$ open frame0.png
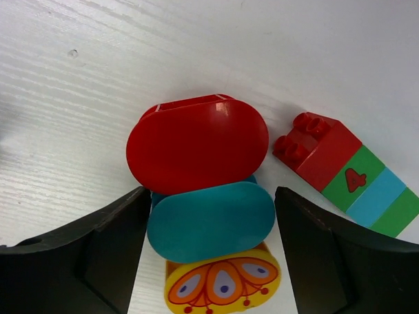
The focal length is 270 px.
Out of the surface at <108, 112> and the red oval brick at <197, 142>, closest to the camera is the red oval brick at <197, 142>.
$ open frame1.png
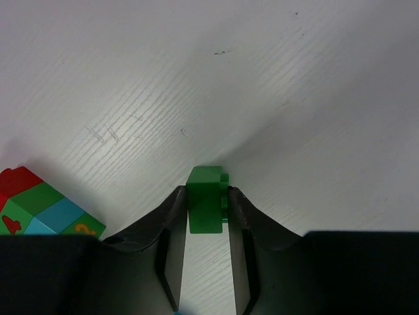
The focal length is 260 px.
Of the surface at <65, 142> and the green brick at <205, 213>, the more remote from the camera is the surface at <65, 142>.
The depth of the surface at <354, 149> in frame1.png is 16 cm.
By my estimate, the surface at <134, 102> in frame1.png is 17 cm from the camera.
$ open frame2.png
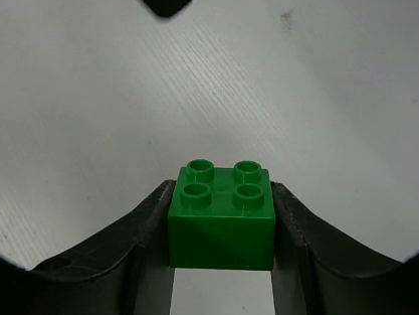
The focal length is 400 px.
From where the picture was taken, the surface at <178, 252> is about 12 cm away.
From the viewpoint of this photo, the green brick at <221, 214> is 12 cm away.
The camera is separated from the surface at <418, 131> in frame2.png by 35 cm.
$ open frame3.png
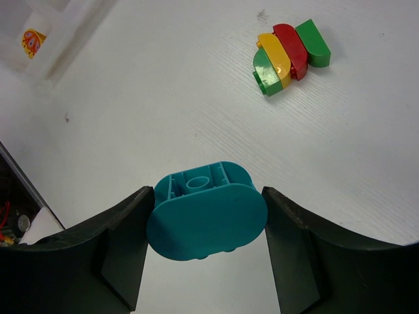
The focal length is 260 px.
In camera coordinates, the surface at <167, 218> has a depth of 12 cm.
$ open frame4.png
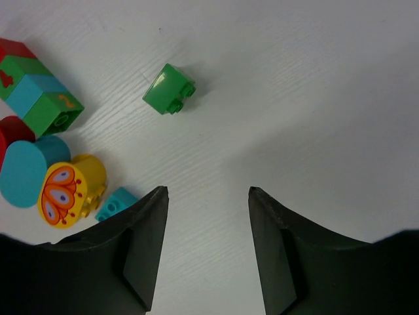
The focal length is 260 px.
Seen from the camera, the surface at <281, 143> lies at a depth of 21 cm.
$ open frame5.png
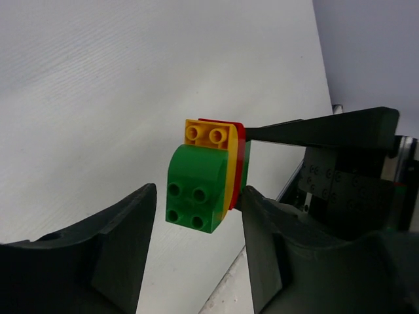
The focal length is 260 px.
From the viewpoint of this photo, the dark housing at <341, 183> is 17 cm away.
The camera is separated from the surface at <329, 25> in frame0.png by 14 cm.
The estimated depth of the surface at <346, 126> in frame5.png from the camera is 15 cm.
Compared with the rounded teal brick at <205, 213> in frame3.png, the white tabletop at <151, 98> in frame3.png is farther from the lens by 26 cm.
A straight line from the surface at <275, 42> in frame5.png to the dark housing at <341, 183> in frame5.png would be 37 cm long.
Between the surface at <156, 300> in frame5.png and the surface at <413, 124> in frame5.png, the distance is 71 cm.
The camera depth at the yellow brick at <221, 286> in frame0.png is 14 cm.
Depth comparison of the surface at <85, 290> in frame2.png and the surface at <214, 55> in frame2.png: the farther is the surface at <214, 55> in frame2.png.
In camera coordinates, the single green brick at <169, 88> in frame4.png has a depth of 18 cm.
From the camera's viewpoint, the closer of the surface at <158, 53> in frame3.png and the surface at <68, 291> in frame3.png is the surface at <68, 291> in frame3.png.
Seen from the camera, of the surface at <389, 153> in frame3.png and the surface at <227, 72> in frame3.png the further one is the surface at <227, 72> in frame3.png.
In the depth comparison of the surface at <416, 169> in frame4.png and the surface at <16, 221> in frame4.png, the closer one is the surface at <416, 169> in frame4.png.
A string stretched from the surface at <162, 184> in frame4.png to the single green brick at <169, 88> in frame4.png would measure 9 cm.
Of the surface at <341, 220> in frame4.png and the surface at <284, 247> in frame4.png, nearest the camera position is the surface at <284, 247> in frame4.png.
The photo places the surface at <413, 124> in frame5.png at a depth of 63 cm.
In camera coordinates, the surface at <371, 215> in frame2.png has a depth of 33 cm.
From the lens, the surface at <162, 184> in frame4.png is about 23 cm away.
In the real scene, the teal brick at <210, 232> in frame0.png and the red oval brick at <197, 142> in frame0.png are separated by 4 cm, point to point.
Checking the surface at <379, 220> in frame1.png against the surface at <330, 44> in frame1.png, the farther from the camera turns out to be the surface at <379, 220> in frame1.png.
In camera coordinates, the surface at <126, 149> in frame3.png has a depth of 39 cm.
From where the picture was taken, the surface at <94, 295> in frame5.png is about 7 cm away.
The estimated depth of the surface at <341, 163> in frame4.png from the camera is 21 cm.
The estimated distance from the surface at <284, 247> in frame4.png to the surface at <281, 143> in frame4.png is 14 cm.
